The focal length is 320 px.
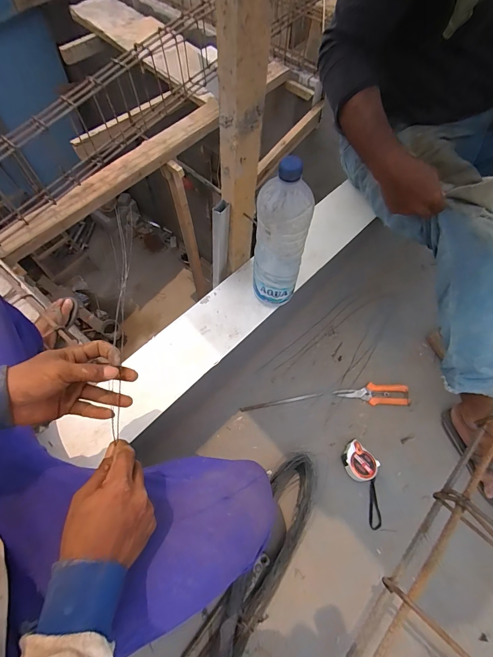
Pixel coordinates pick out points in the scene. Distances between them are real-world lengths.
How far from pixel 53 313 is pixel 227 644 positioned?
93.8cm

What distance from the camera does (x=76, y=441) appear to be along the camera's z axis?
56.2 centimetres

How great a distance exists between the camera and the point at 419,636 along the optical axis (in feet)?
2.015

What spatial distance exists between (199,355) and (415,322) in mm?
610

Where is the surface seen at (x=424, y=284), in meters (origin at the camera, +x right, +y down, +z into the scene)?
(0.502, -0.124, 0.915)

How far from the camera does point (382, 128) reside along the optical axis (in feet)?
1.751

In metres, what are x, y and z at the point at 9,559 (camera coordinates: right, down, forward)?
(-0.266, 0.259, 0.368)

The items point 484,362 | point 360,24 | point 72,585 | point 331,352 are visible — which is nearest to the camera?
point 72,585

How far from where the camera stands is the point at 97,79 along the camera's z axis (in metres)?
1.312

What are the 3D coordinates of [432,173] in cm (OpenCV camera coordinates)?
(31.1, -26.0, 53.8)

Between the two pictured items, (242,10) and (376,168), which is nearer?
(242,10)

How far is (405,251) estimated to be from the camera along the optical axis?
954 millimetres

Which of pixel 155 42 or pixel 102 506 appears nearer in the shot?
pixel 102 506

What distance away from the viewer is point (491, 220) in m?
0.571

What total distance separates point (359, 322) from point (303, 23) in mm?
2128

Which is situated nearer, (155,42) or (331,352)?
(331,352)

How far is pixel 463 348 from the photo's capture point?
65.7 centimetres

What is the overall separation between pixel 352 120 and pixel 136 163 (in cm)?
149.0

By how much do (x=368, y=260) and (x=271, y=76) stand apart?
1.850 metres

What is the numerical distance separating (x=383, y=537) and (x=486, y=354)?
0.432 m

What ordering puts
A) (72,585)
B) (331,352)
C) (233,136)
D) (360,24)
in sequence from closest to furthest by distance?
(72,585)
(233,136)
(360,24)
(331,352)

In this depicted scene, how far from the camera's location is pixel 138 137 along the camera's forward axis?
165.7cm

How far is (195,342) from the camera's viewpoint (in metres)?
0.644
